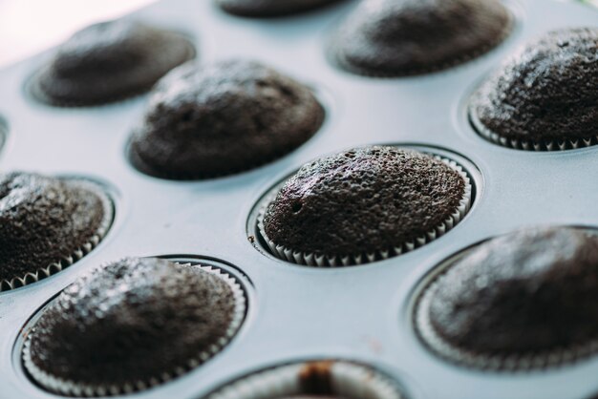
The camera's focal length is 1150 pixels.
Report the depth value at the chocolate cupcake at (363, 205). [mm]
365

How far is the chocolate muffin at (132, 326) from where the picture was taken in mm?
334

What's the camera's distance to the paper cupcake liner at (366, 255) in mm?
359

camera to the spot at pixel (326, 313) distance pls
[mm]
338

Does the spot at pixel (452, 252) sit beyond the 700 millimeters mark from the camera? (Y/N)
N

